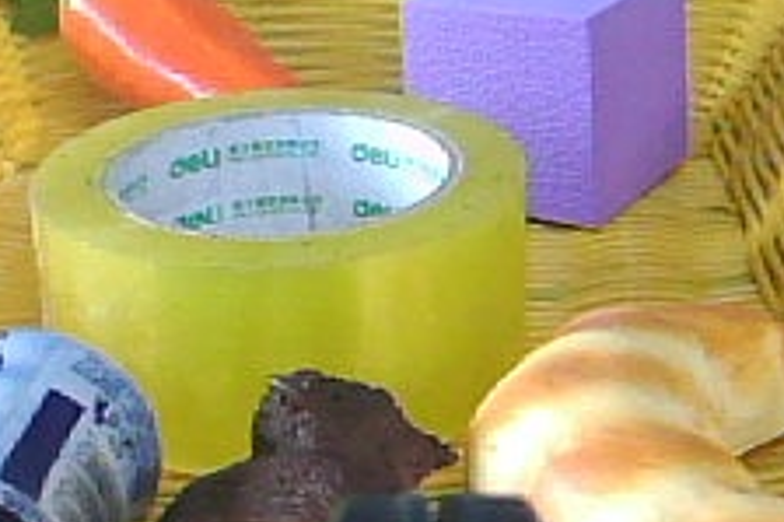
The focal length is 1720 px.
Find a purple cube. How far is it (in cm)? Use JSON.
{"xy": [547, 40], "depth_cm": 45.2}
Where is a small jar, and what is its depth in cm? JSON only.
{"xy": [15, 453], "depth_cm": 28.2}
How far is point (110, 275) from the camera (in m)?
0.346
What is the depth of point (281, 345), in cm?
34.1
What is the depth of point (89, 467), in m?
0.295
